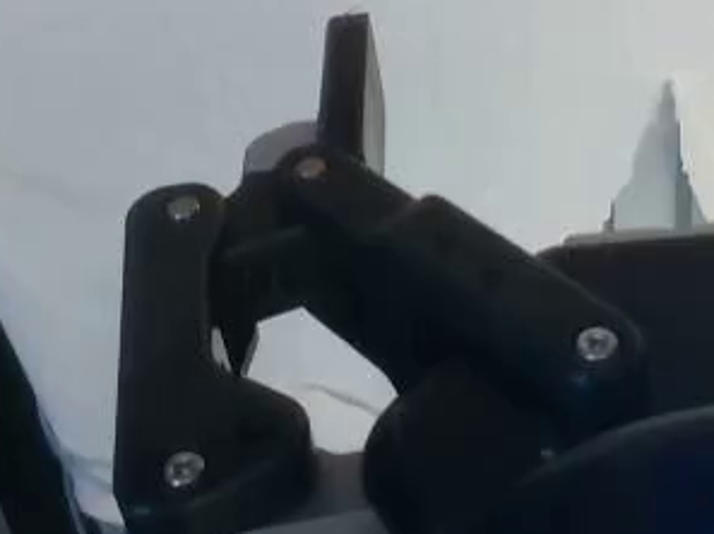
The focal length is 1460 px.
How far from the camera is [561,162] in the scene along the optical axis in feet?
2.39

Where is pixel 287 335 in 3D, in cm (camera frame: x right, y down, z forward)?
(-4.0, 3.9, 84.5)

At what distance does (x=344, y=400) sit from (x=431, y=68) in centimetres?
26.6

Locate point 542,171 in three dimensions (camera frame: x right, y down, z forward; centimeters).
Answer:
(9.3, -4.8, 73.3)

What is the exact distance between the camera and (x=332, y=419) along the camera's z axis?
0.90 meters

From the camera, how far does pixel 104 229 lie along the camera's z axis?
0.79 m

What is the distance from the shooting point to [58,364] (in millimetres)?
878

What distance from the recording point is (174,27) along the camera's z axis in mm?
676

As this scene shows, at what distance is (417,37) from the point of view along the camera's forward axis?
0.67 metres

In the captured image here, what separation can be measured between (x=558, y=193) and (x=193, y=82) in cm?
19.3

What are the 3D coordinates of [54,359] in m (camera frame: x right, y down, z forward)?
(-0.178, 0.054, 0.876)

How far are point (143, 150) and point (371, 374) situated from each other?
0.693ft

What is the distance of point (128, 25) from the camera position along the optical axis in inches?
26.70

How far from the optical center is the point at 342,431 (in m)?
0.90

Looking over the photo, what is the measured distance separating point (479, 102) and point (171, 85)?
0.486 feet

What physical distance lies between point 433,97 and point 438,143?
0.102ft

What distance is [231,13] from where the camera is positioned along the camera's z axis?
66.8 cm
